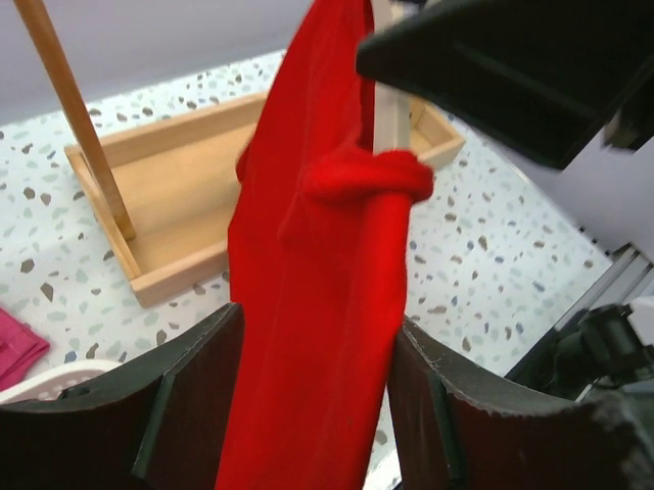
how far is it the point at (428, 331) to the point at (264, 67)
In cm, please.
About 56.9cm, straight-line.

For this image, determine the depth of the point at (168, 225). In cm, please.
54.5cm.

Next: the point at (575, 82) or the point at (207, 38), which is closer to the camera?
The point at (575, 82), by the look of it.

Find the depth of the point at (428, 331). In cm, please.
I'd say 55.0cm.

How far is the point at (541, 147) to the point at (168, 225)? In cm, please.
Close to 50.8cm.

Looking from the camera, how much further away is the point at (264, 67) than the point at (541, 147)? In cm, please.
Something like 62.4cm.

